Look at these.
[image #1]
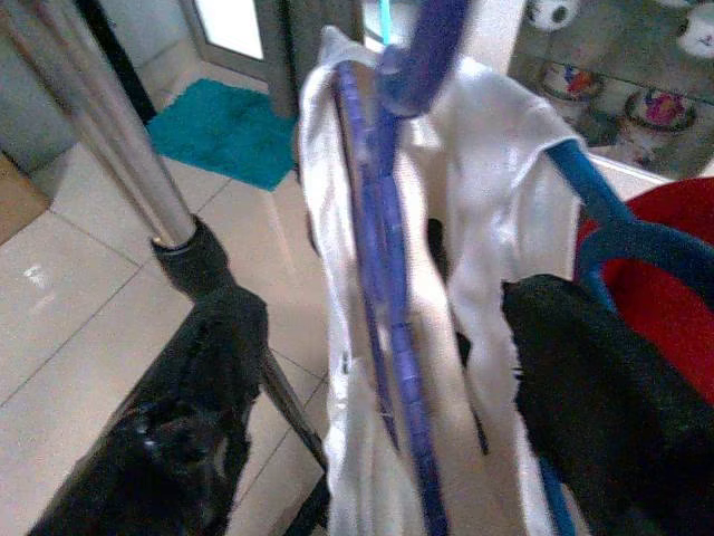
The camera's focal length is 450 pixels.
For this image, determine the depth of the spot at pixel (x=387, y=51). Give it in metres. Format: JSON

{"answer_m": 0.085}

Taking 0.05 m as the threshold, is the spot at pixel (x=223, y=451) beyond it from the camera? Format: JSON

{"answer": true}

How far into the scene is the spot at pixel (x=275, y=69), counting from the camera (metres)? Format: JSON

{"answer_m": 0.980}

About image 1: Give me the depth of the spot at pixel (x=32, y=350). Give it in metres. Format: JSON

{"answer_m": 0.925}

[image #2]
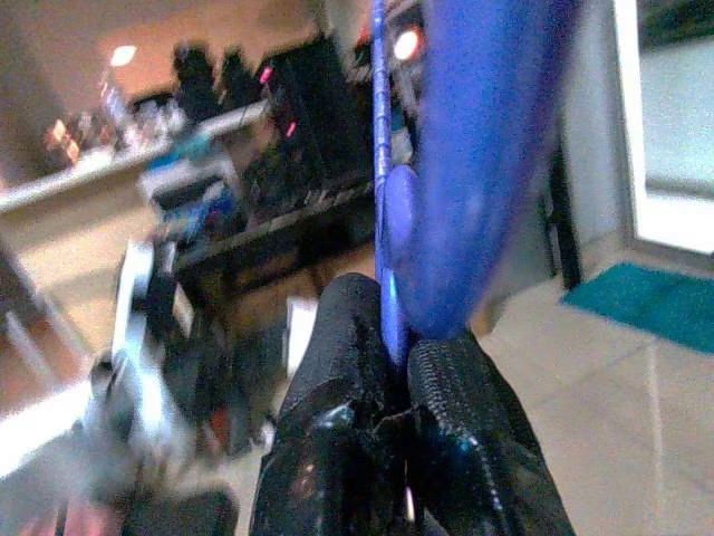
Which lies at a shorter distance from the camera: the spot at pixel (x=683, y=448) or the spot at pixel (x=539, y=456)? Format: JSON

{"answer": "spot at pixel (x=539, y=456)"}

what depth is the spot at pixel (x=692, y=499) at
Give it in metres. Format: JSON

{"answer_m": 0.869}

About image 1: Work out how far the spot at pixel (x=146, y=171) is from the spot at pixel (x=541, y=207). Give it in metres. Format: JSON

{"answer_m": 0.146}

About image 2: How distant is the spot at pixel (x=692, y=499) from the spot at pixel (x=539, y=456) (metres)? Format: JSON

{"answer_m": 1.104}

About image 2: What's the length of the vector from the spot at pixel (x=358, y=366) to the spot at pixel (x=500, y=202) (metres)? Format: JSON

{"answer_m": 0.032}

